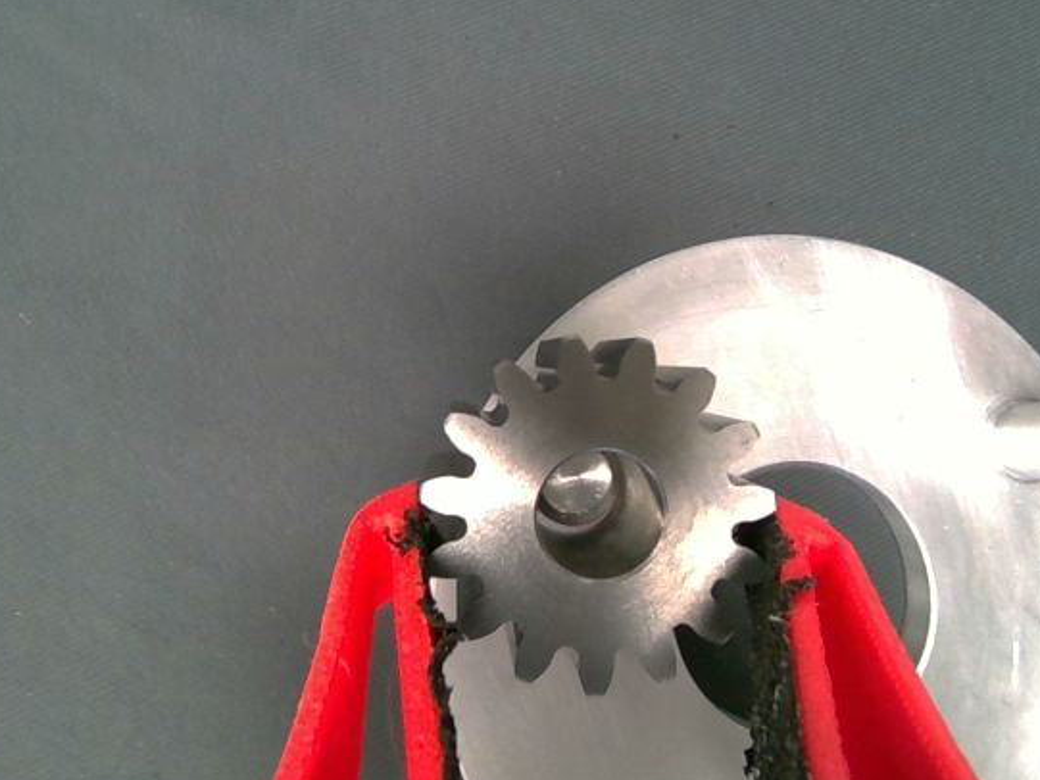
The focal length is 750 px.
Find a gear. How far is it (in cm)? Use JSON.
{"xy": [600, 504], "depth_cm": 9.5}
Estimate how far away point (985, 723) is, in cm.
13.4
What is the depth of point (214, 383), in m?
0.135
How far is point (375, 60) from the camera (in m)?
0.145
